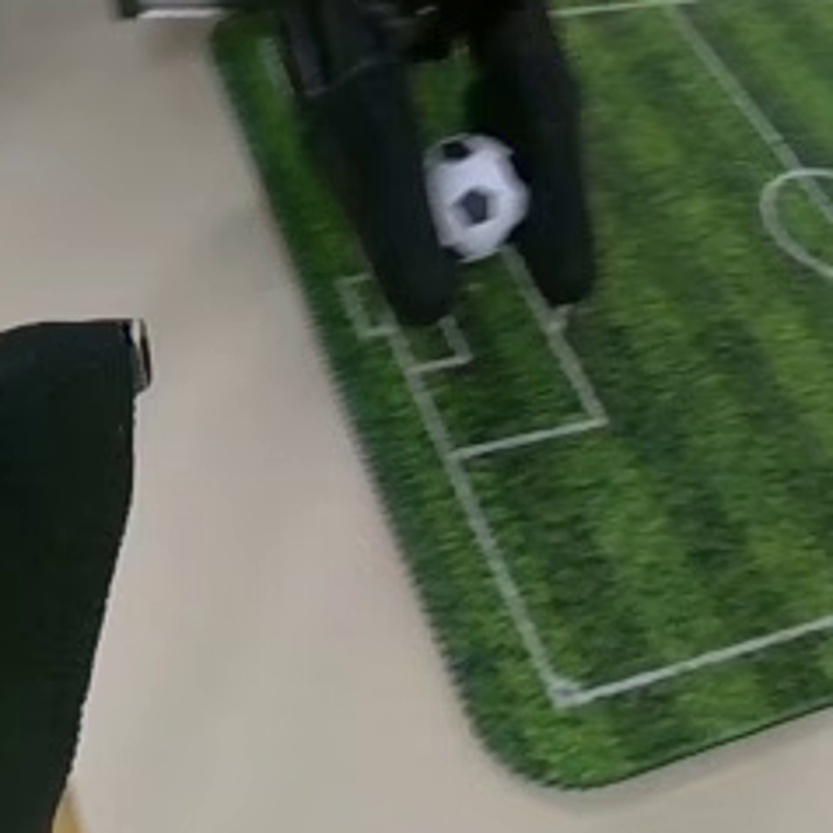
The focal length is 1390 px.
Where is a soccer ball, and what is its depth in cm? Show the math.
Pixel: (477, 194)
Endpoints: (448, 137), (497, 245)
Size in the image = √((497 - 448)² + (245 - 137)²) = 119 px
Physical size ≈ 2.2 cm
Distance = focal length · physical size / size in the image = 1390 · 2.2 / 119 = 25.7 cm
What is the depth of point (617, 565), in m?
0.227
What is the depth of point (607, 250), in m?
0.283
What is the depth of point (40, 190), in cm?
27.1
